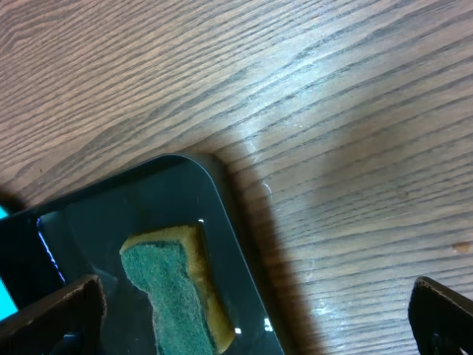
Need depth of the black tray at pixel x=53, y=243 from the camera. Report lengths in centimeters. Number only.
25.9
my fingertips and the sponge, less than 22 centimeters apart?
Yes
Looking at this frame, should the TCP go left to align with the black tray?
Yes
